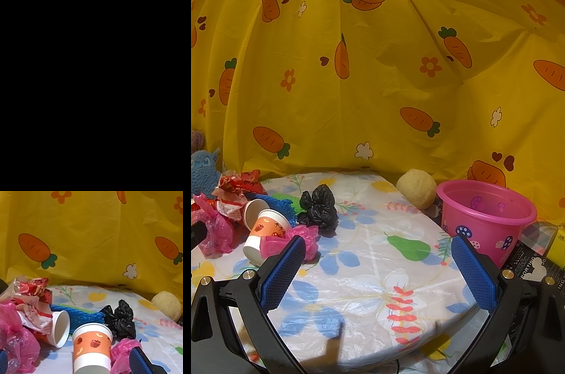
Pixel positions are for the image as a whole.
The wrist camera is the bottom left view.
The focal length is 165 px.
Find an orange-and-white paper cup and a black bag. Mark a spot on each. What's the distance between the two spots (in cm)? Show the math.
Orange-and-white paper cup: pixel (92, 352), depth ≈ 22.4 cm
Black bag: pixel (121, 318), depth ≈ 34.7 cm
Gap across the image ≈ 8.9 cm
Depth gap = 34.7 − 22.4 = 12.3 cm
Total distance = √(gap across the image² + depth gap²) = √(8.9² + 12.3²) = 15.2 cm
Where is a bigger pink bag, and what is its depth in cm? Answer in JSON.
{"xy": [6, 339], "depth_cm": 22.6}
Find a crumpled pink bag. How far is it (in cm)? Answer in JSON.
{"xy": [122, 356], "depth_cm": 21.8}
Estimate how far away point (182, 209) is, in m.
0.484
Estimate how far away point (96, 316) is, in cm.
31.7
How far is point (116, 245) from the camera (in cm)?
49.9
